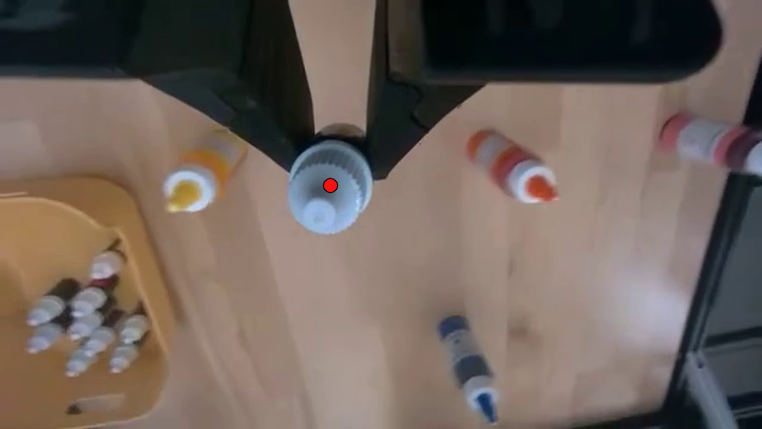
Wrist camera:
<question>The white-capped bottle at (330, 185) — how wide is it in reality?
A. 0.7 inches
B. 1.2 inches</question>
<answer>A</answer>
